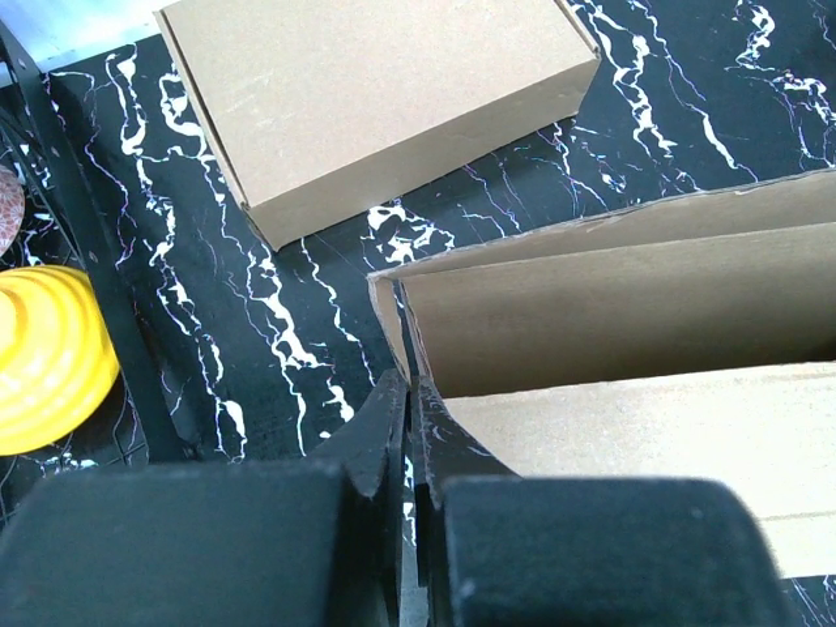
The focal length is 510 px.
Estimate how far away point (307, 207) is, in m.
0.341
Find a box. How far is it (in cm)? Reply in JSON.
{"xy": [335, 105], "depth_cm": 33.5}
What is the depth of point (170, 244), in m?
0.377
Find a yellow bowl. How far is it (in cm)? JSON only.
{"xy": [59, 369], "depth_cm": 29.7}
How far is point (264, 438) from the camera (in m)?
0.335
